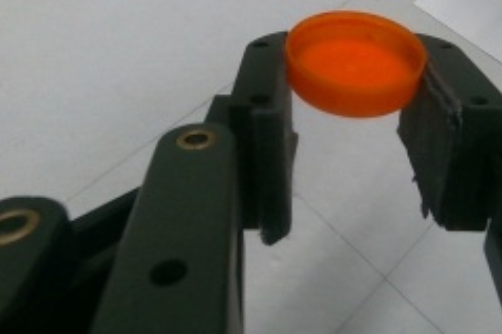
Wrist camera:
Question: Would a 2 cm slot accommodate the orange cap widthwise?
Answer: No.

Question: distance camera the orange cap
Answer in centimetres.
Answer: About 10.7 cm.

